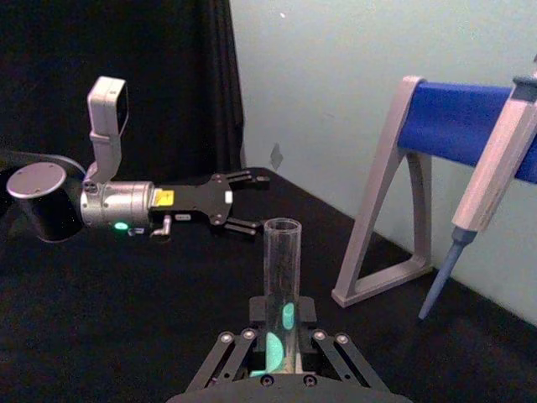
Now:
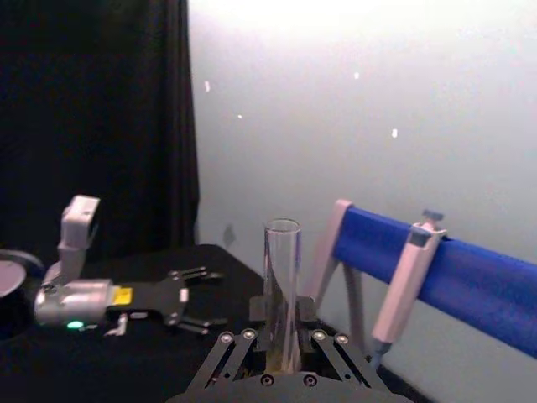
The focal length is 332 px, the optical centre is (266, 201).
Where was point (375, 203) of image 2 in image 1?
hidden
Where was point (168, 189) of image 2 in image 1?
[210, 112]
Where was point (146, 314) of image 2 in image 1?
[190, 216]
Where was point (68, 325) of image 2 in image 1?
[115, 226]
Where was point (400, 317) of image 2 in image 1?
[490, 200]
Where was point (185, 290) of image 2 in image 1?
[229, 193]
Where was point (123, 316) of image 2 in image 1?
[167, 218]
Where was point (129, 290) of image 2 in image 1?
[171, 192]
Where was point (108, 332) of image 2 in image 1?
[153, 232]
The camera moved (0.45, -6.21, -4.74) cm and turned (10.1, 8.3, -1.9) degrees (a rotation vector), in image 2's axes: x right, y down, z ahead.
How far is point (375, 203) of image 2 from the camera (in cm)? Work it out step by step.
Same point in image 1: hidden, so can't triangulate
Depth ~ 51.2 cm
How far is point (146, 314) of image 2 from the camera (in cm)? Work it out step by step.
Same point in image 1: (190, 216)
Lens distortion: small
Without the rotation = (190, 216) rotated by (-10.1, -8.3, 1.9) degrees = (133, 274)
Parallax in y = 274 - 314 = -40 px
Pixels from centre = 274 - 201 = 73 px
Depth = (focal length * move down - pixels from centre * move ahead) / parallax = (332 * (-6.21) - 73 * (-4.74)) / (-40) = (-2061.72 - (-346.02)) / (-40) = -1715.7 / (-40) = 42.9 cm
